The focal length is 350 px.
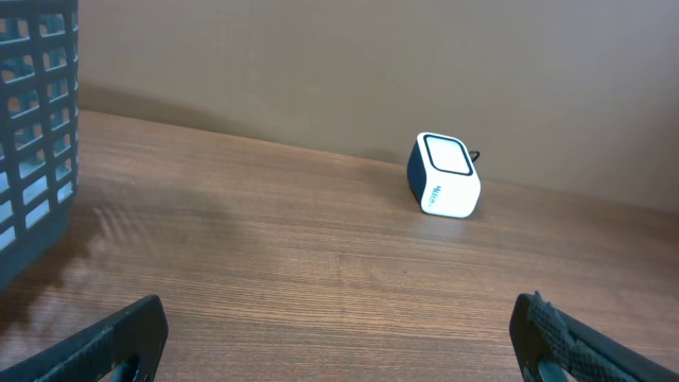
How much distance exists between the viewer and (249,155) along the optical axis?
1.812 feet

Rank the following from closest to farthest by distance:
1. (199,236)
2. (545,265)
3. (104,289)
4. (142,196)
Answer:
(104,289)
(199,236)
(142,196)
(545,265)

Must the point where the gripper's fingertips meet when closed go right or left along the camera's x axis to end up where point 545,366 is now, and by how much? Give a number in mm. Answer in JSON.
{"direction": "right", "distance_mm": 50}

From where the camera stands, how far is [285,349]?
27.6 centimetres

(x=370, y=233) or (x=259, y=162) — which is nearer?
(x=370, y=233)

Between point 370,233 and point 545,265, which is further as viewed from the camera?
point 545,265

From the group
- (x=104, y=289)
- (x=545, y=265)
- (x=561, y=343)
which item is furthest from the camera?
(x=545, y=265)

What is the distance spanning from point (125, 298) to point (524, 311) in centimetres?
30.2

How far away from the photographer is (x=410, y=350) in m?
0.302

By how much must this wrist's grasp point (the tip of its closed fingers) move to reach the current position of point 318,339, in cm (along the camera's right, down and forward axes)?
(-1.7, 9.1, 19.6)

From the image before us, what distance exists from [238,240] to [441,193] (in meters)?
0.294

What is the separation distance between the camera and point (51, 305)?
262 mm

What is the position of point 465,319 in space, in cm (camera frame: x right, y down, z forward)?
(12.7, 13.1, 35.0)

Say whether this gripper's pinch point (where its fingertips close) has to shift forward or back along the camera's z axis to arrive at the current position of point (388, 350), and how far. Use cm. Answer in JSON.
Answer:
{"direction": "forward", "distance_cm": 20.2}

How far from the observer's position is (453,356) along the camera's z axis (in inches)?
12.11

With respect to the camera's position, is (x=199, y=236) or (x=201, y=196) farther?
(x=201, y=196)

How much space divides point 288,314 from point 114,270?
6.28 inches

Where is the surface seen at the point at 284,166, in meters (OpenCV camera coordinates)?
(-0.088, -0.041, 0.546)

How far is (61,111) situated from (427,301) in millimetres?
366

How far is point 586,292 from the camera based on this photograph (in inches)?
17.30

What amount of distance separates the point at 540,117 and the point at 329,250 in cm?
50.5

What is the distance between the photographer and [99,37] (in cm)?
51.7

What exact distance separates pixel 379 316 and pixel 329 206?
0.612ft

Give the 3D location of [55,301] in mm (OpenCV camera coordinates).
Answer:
(-222, 86, 265)

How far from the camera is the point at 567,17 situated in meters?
0.554

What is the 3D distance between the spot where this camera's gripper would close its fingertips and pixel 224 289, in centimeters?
24.8

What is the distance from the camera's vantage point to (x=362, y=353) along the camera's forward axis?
28.8cm
